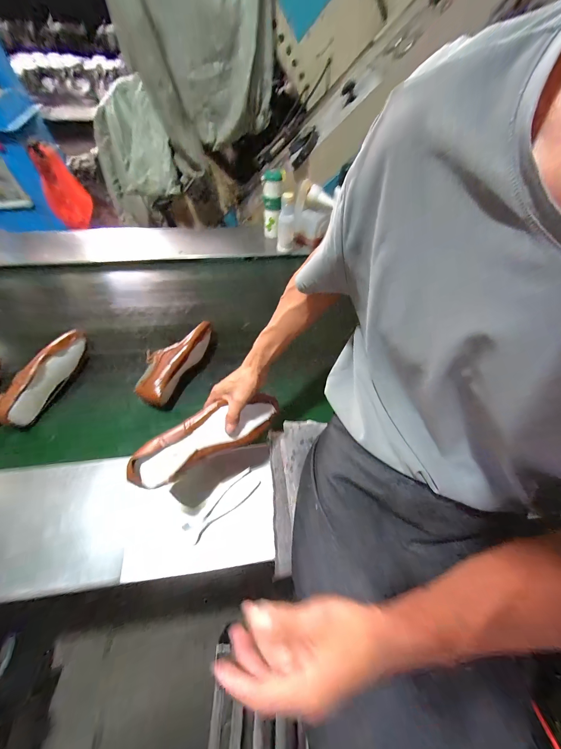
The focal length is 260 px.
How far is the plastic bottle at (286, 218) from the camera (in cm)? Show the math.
Edge pixels: (287, 191), (284, 253)
Real size across the view ~ 22.9 cm
Size in pixels = sqrt((287 - 284)**2 + (253 - 191)**2) = 62 px
Distance = focal length * real size / size in pixels = 260 * 22.9 / 62 = 96.0 cm
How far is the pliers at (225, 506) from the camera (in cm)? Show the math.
Edge pixels: (184, 532), (255, 470)
Real size across the view ~ 19.2 cm
Size in pixels = sqrt((255 - 184)**2 + (532 - 470)**2) = 94 px
Distance = focal length * real size / size in pixels = 260 * 19.2 / 94 = 53.1 cm
